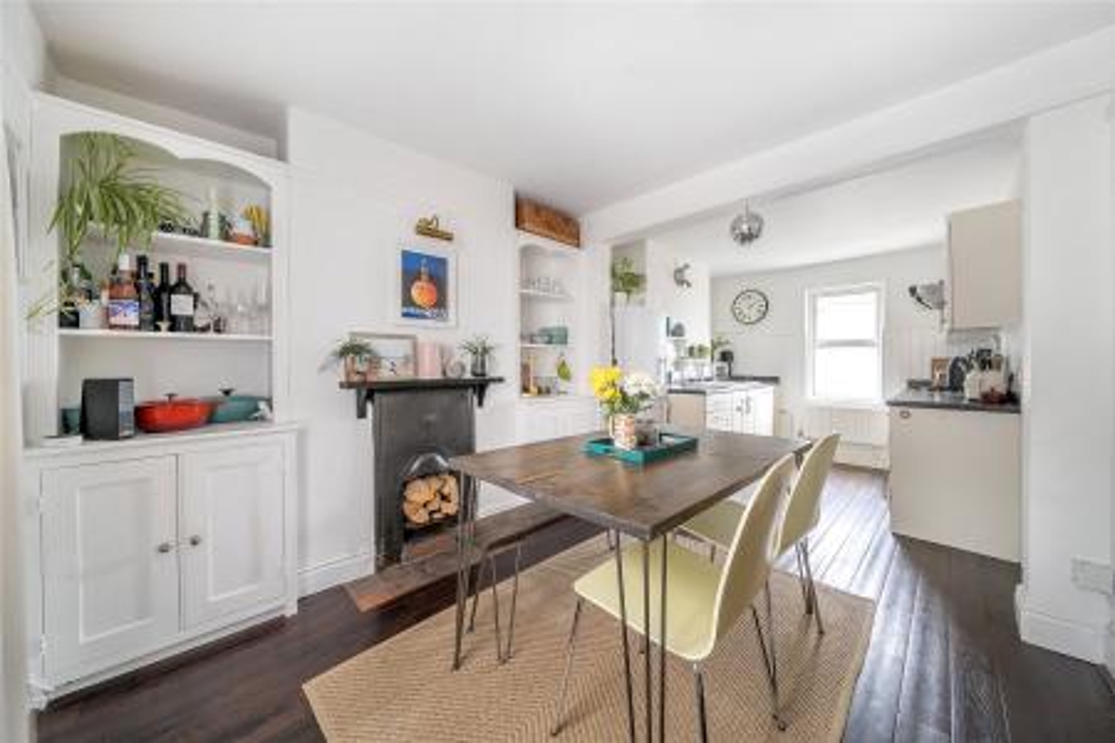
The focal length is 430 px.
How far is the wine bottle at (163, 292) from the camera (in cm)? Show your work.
Opposite edges: (163, 261), (162, 330)
Physical size ≈ 30.2 cm
Size in pixels = √((163 - 162)² + (330 - 261)²) = 69 px
Distance from the camera = focal length × physical size / size in pixels = 430 × 30.2 / 69 = 188.2 cm
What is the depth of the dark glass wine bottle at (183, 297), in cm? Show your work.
Opposite edges: (185, 263), (181, 331)
Physical size ≈ 30.6 cm
Size in pixels = √((185 - 181)² + (331 - 263)²) = 68 px
Distance from the camera = focal length × physical size / size in pixels = 430 × 30.6 / 68 = 193.5 cm
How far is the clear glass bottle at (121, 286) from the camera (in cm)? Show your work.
Opposite edges: (123, 253), (123, 329)
Physical size ≈ 31.0 cm
Size in pixels = 329 - 253 = 76 px
Distance from the camera = focal length × physical size / size in pixels = 430 × 31.0 / 76 = 175.4 cm
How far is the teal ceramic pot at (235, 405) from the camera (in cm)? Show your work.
Opposite edges: (213, 402), (267, 402)
Physical size ≈ 26.5 cm
Size in pixels = 267 - 213 = 54 px
Distance from the camera = focal length × physical size / size in pixels = 430 × 26.5 / 54 = 211.0 cm
